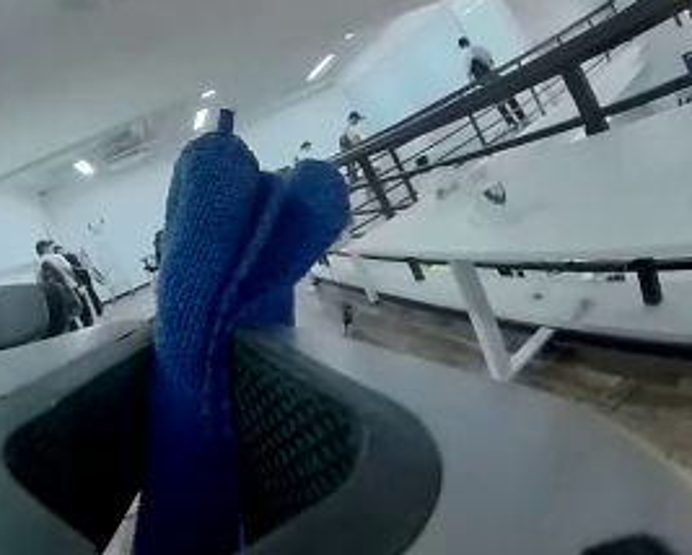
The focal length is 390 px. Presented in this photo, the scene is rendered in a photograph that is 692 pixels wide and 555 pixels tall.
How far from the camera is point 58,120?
273.7cm

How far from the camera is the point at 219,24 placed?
128.44 inches

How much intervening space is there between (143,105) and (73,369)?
12.661 feet

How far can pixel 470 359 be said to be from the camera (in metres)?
1.907

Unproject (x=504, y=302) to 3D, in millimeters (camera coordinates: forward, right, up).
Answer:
(1987, 737, -136)

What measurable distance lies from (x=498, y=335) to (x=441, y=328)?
2.665 ft

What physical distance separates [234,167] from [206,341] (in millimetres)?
46

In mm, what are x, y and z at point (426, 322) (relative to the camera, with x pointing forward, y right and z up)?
(2429, 452, -260)

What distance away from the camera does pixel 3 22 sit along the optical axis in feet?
6.591

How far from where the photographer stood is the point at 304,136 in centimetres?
552.1

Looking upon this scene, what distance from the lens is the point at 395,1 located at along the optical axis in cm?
413.1

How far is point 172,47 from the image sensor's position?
10.154 ft

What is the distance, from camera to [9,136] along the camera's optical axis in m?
2.544

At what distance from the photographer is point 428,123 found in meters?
1.792

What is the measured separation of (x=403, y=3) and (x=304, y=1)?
1.318m

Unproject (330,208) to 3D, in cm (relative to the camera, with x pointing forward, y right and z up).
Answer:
(10.9, -0.4, 1.8)

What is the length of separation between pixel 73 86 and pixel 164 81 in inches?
35.94

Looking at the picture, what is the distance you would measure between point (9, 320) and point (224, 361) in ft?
0.342
